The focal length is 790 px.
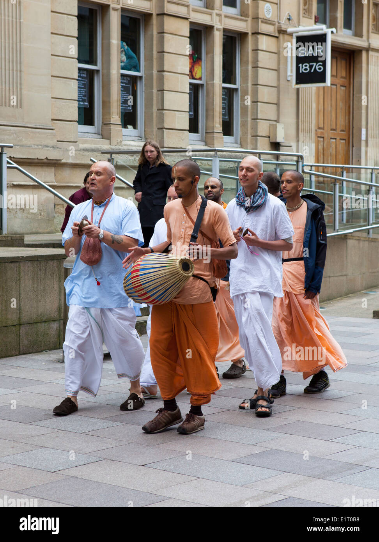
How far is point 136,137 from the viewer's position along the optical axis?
15.6 meters

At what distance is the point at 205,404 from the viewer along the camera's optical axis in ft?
20.6

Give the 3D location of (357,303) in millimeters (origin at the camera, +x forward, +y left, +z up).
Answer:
(13492, -2892, -566)

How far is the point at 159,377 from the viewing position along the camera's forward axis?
18.3 feet

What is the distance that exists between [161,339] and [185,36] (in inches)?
464

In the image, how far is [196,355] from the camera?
5480 millimetres

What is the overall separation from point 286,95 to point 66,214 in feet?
36.8

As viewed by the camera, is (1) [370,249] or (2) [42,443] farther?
(1) [370,249]

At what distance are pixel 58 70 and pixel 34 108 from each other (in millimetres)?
978

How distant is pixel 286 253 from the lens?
275 inches

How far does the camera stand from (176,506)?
13.1ft

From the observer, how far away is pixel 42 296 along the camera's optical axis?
344 inches

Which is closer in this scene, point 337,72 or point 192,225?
point 192,225

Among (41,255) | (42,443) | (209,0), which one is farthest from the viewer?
(209,0)

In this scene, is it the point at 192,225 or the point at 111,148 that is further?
the point at 111,148

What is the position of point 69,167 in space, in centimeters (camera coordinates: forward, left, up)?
(1354, 207, 178)

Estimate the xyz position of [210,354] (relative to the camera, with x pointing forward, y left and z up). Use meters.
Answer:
(5.56, -0.15, -0.59)

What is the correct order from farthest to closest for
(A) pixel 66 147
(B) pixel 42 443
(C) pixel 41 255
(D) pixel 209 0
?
(D) pixel 209 0 → (A) pixel 66 147 → (C) pixel 41 255 → (B) pixel 42 443

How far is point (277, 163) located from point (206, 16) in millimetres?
5289

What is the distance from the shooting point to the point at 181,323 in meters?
5.51

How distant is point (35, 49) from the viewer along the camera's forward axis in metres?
12.8
